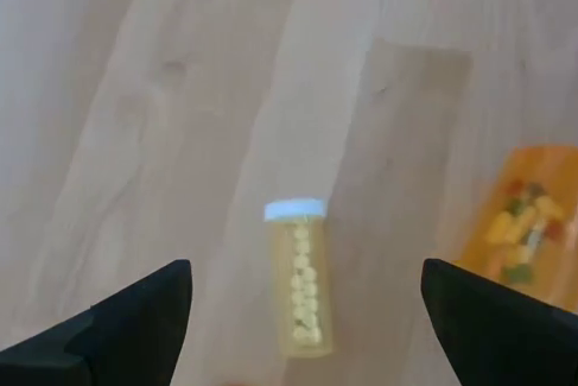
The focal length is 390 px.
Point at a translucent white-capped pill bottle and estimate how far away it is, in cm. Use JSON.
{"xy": [296, 215], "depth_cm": 15.5}
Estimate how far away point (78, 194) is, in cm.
20.1
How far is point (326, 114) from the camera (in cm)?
18.6
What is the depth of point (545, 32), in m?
0.17
